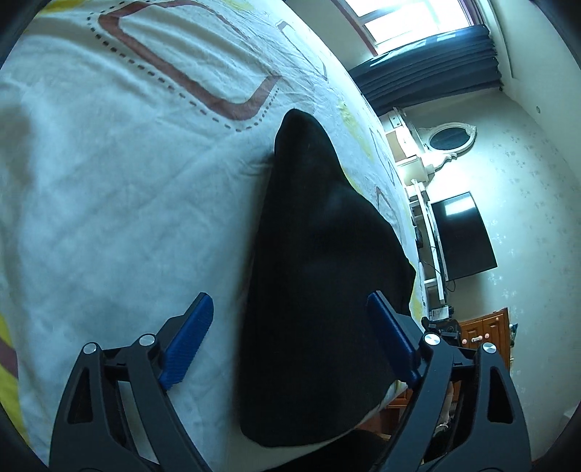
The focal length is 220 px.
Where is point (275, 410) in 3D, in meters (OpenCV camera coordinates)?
(-0.008, 0.100, 0.099)

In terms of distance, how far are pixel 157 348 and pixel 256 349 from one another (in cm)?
6.3

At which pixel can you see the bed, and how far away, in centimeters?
(109, 182), 8.3 centimeters

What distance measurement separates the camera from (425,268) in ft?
5.627

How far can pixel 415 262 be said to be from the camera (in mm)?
818

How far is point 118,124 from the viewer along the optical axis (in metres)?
0.089

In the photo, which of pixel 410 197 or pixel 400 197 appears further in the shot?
pixel 410 197

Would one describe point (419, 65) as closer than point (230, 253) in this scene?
No

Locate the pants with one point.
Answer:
[320,276]

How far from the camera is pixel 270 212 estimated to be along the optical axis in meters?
0.147

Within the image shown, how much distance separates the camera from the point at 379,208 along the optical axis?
0.503 metres

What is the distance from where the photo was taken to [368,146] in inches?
26.28

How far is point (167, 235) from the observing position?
10.5 cm

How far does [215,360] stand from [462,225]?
7.630 ft

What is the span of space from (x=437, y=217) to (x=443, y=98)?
7.336 feet

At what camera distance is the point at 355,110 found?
723mm

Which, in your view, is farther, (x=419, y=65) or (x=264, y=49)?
(x=419, y=65)

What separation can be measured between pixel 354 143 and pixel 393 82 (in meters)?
2.908

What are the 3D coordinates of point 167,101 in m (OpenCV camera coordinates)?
(-0.087, -0.095, 0.121)
